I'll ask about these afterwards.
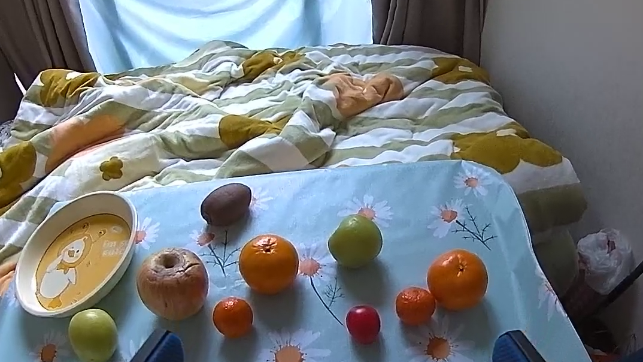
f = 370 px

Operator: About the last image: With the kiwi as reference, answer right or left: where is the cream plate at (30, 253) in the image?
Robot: left
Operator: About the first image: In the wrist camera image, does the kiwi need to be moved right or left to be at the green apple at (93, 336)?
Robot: left
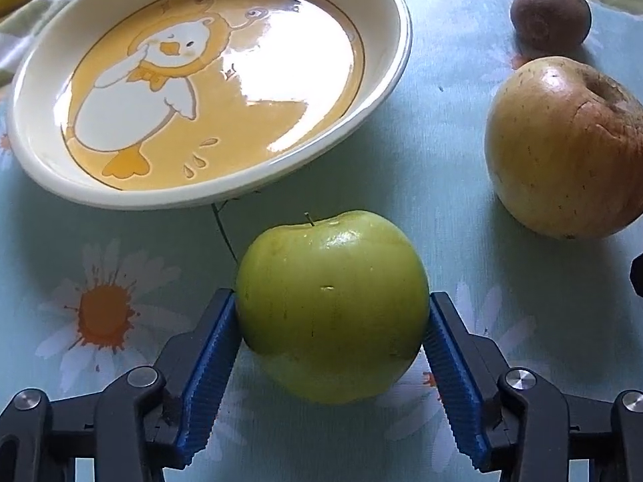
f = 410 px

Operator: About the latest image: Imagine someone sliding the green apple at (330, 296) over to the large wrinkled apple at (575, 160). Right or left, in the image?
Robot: right
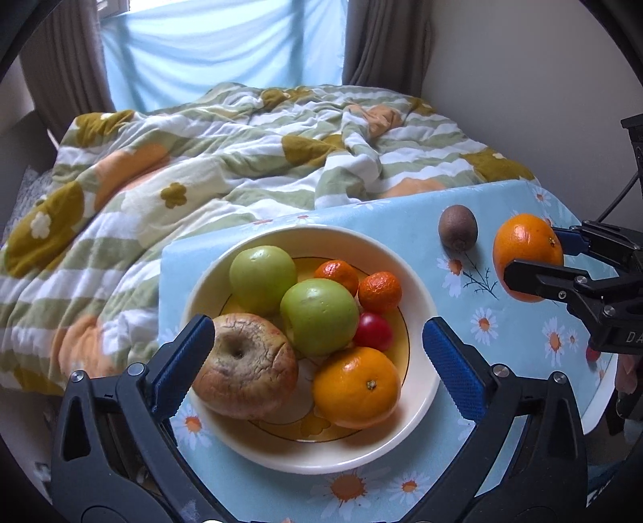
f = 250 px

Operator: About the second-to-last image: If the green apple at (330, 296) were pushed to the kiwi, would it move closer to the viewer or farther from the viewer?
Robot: farther
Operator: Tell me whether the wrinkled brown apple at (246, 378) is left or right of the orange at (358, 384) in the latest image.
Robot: left
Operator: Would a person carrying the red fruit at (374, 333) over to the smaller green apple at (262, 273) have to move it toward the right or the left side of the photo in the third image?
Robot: left
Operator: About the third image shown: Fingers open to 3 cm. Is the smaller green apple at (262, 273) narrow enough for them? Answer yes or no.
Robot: No.
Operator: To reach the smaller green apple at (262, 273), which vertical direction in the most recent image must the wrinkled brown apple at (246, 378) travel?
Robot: up
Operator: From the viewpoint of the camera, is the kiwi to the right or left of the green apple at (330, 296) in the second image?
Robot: right
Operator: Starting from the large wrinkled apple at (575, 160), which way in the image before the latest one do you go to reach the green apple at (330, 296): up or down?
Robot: down
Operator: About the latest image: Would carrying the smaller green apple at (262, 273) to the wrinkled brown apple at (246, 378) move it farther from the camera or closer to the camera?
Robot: closer
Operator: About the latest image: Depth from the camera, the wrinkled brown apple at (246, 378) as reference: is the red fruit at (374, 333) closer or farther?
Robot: farther
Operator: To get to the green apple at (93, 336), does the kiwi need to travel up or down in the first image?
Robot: down
